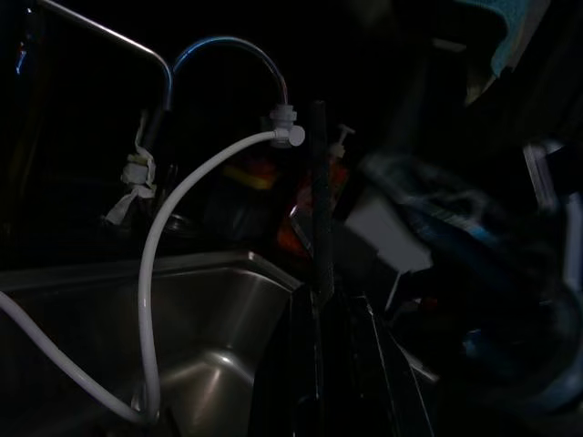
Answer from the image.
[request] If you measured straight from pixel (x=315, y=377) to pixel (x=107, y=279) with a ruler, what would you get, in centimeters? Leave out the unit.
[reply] 41.4
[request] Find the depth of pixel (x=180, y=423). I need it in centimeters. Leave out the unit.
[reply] 50.3
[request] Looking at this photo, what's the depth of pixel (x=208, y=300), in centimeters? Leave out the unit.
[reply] 56.7
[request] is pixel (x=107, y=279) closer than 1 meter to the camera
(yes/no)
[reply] Yes.
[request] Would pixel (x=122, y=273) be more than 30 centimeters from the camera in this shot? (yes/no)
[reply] Yes.
